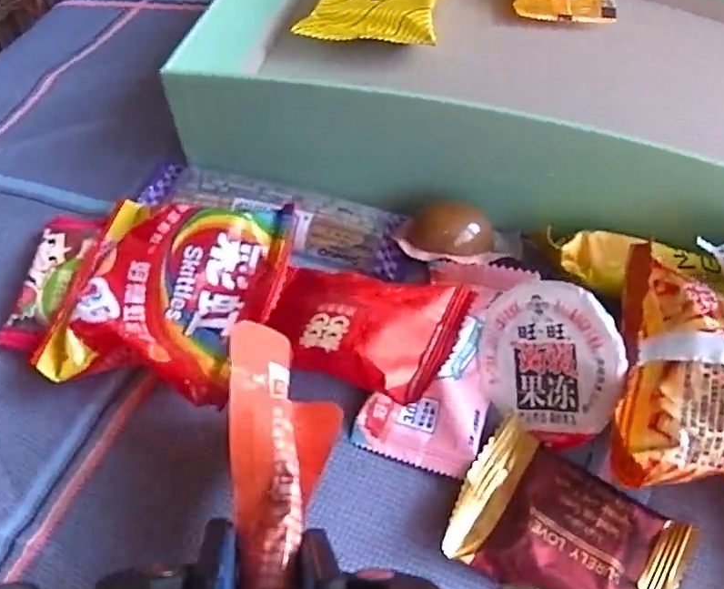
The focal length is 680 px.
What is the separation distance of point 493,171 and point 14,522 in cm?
20.3

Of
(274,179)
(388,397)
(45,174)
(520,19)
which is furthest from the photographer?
(520,19)

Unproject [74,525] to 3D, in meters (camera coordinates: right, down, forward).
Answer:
(-0.090, 0.072, 0.191)

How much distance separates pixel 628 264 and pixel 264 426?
5.45 inches

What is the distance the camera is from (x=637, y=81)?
1.050ft

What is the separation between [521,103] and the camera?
0.306m

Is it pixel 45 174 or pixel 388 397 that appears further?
pixel 45 174

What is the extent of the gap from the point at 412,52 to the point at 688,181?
0.167 m

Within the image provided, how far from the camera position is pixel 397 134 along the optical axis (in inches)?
9.24

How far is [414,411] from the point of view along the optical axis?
0.207 meters

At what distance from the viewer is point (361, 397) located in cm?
21.8

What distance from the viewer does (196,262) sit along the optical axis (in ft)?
0.736

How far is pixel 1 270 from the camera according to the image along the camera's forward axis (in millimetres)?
255

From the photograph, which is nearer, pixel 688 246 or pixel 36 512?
pixel 36 512

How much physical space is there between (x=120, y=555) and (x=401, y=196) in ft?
0.532

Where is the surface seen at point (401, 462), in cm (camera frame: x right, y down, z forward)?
(1.3, 5.1, 20.4)

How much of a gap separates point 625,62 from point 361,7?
0.141m

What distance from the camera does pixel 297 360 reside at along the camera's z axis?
8.35 inches

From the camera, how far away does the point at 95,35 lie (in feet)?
1.214

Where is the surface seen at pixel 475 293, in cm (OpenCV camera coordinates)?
(3.7, -0.1, 22.1)

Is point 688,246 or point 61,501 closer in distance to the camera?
point 61,501

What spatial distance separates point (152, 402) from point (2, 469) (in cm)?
5.8

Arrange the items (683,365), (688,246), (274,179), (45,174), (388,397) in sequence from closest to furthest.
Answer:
(683,365) → (388,397) → (688,246) → (274,179) → (45,174)
